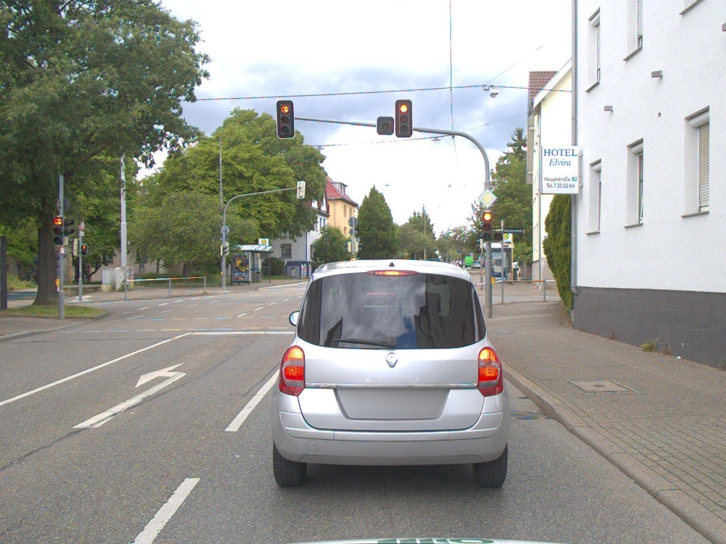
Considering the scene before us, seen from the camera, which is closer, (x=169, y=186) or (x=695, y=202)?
(x=695, y=202)

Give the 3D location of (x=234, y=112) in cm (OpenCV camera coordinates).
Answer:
(-1261, -1506, 7295)

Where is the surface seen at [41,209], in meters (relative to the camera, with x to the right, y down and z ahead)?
(-11.35, -2.12, 26.48)

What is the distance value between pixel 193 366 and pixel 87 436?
460 centimetres

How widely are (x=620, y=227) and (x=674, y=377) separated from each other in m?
5.05

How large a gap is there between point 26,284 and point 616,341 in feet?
136

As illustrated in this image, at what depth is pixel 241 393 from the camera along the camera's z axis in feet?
29.1

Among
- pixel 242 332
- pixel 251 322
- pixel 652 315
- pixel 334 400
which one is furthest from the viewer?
pixel 251 322

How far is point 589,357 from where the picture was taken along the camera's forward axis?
37.0 ft

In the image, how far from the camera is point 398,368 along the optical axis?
4713 millimetres

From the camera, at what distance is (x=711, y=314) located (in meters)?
10.1

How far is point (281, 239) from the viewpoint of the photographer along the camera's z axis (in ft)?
260

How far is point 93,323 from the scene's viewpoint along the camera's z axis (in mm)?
22268

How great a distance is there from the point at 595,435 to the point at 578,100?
37.4 feet

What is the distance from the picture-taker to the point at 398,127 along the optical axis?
21257mm

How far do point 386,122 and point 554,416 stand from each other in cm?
1476

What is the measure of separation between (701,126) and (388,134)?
11451mm

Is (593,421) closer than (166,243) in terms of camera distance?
Yes

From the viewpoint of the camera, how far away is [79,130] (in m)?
22.3

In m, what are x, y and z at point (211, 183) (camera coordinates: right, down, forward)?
(-12.48, -6.96, 61.13)

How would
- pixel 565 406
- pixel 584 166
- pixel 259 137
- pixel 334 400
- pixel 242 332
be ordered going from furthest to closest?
pixel 259 137, pixel 242 332, pixel 584 166, pixel 565 406, pixel 334 400

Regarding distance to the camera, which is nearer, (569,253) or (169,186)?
(569,253)

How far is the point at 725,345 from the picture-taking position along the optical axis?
9.74 meters
